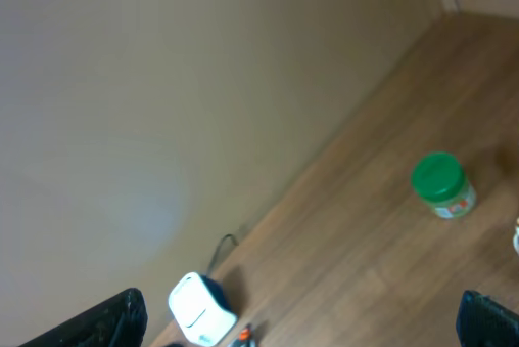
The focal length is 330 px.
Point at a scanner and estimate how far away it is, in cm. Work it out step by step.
Position in the image: (202, 309)
Opposite edges: (184, 277), (218, 341)
Apparent size = √((218 − 184)² + (341 − 277)²) = 72 px
Physical size ≈ 14.4 cm
Distance = focal length × physical size ÷ apparent size = 330 × 14.4 ÷ 72 = 66.0 cm
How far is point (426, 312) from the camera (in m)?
0.45
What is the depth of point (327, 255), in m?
0.60
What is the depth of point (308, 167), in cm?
74.8
